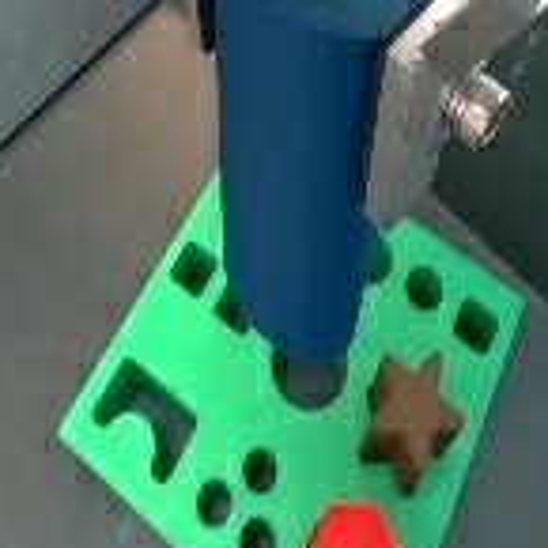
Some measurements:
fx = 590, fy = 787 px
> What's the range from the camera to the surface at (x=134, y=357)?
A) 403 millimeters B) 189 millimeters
A
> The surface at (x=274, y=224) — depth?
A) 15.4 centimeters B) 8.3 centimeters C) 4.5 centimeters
A
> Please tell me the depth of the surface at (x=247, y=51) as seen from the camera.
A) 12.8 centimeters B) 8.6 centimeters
A
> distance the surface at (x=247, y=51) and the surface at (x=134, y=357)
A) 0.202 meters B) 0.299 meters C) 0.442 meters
B
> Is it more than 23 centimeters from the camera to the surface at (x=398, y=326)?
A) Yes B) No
A
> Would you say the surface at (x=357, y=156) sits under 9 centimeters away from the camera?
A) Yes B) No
B
